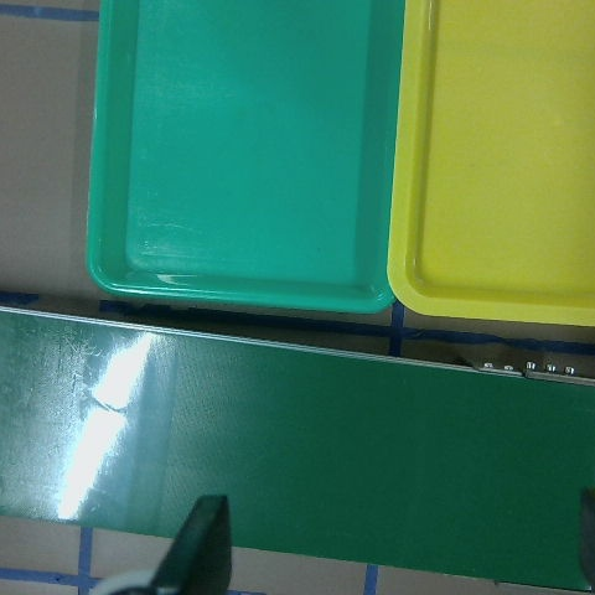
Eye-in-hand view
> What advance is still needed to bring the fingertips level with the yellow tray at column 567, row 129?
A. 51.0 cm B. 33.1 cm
B. 33.1 cm
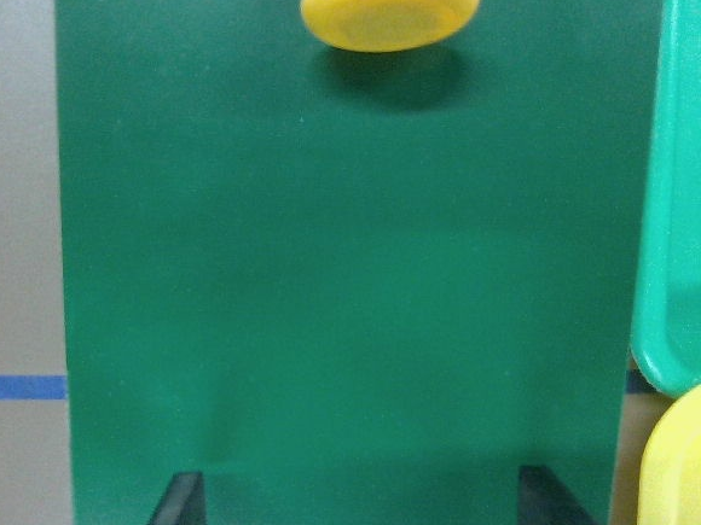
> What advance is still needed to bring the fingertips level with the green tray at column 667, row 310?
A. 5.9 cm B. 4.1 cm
A. 5.9 cm
